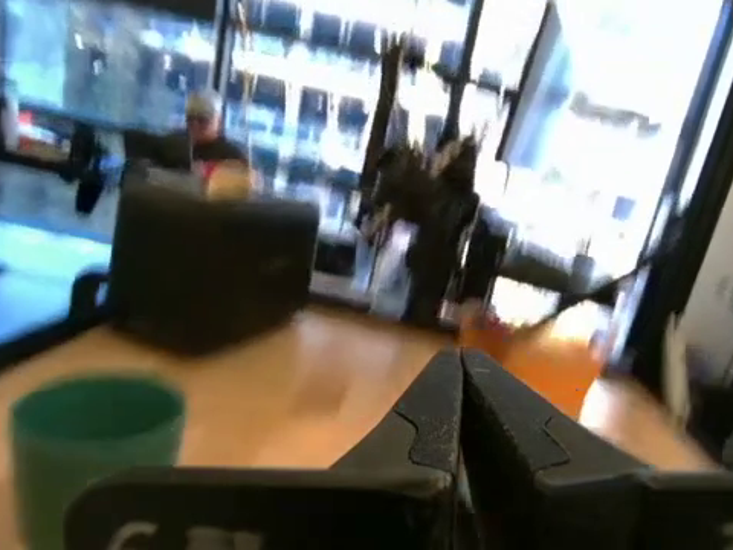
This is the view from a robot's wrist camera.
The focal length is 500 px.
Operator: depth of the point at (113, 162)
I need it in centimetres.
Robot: 235.4 cm
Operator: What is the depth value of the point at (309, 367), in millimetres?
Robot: 577 mm
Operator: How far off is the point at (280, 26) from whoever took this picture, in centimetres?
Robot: 324.9 cm
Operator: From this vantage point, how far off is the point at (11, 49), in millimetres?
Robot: 3347 mm
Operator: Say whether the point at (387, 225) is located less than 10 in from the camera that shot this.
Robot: nope
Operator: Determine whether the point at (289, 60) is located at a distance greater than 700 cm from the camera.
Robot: nope
